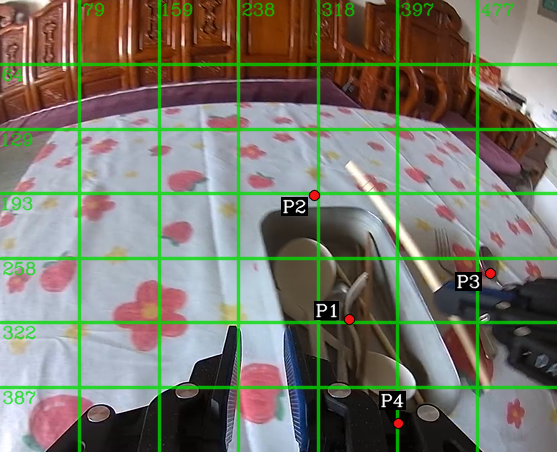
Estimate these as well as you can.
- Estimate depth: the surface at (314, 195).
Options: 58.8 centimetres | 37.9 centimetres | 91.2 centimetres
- 37.9 centimetres
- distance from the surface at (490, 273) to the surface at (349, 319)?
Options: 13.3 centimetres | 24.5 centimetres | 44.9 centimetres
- 24.5 centimetres
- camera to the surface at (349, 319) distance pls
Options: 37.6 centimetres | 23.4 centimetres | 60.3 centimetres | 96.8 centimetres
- 23.4 centimetres
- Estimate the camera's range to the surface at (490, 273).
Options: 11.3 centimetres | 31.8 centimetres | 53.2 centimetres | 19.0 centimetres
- 31.8 centimetres
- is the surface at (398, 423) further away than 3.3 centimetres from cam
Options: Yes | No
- Yes
